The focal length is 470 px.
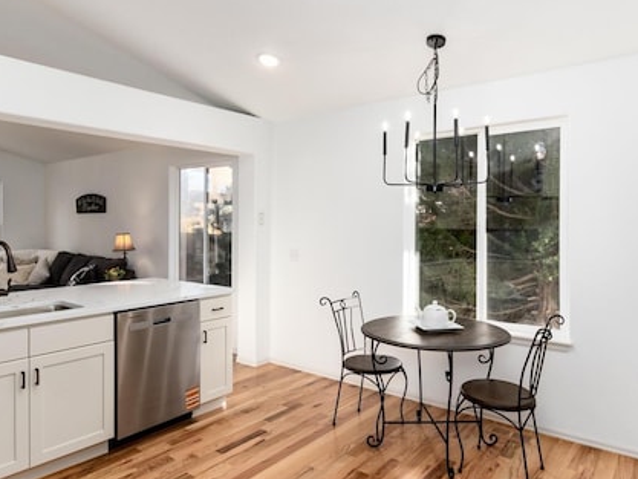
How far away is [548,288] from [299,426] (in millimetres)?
1964

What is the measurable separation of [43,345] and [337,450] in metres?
1.81

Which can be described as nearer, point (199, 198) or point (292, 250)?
point (292, 250)

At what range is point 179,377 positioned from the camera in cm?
321

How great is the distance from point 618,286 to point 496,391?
1.00 metres

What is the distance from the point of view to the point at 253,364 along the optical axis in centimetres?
467

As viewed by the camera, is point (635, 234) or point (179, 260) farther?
point (179, 260)

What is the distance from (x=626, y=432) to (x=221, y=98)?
4031 mm

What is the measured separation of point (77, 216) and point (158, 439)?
5.20 m

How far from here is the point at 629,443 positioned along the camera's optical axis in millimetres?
2893

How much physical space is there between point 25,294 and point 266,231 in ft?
7.14

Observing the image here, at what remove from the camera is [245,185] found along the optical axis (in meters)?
4.67

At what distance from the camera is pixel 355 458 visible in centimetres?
286

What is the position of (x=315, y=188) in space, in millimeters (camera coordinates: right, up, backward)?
(-32, 471, -4380)

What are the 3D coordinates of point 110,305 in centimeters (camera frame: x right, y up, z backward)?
(-127, -40, -287)

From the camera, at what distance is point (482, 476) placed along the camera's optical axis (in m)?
2.65

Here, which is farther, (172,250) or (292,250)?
(172,250)

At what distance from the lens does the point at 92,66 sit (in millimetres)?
3896

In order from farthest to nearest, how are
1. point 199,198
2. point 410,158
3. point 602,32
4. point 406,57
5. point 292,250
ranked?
point 199,198 → point 292,250 → point 410,158 → point 406,57 → point 602,32

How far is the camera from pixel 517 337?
10.8 feet

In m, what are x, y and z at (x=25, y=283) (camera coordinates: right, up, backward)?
(-3.98, -0.60, -6.36)

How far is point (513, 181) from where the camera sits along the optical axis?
11.0ft

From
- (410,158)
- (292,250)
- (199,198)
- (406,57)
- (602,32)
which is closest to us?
(602,32)
